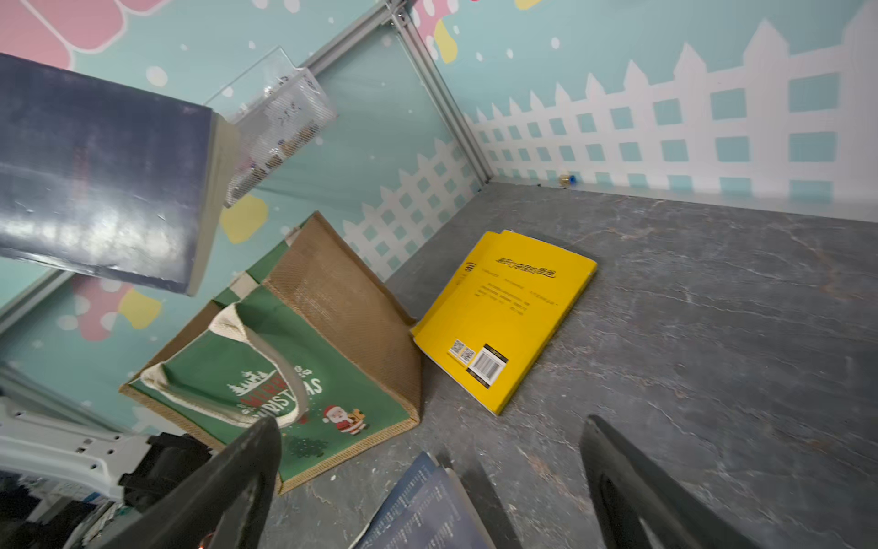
Suppose the navy book gets flicked horizontally so it crosses the whole picture before leaving. Does it go right or left?
=> right
If the navy book were reflected across the gripper in the camera view, which side of the gripper would it end up on, right or left?
=> right
